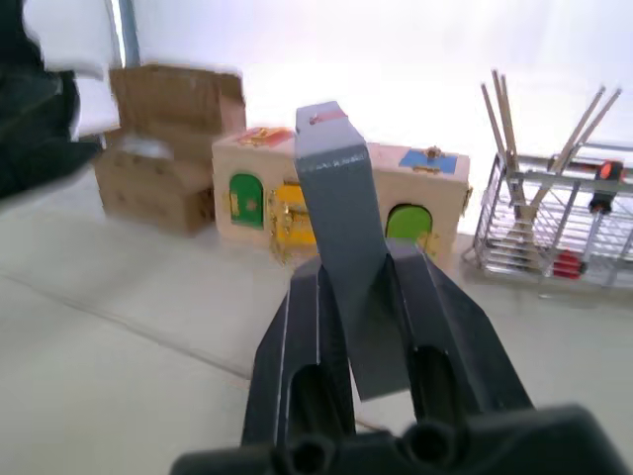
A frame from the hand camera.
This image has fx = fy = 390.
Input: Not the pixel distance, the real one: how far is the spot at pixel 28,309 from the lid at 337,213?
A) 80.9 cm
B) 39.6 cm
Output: B
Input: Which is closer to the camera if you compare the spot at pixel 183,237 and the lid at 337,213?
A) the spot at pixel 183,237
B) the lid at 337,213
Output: B
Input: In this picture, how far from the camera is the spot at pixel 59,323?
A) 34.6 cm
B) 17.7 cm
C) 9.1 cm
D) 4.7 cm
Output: A
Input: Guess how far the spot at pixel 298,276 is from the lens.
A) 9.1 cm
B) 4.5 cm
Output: A
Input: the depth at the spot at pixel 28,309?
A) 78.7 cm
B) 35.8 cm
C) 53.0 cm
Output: B
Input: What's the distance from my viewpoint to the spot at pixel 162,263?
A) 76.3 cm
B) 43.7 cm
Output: B
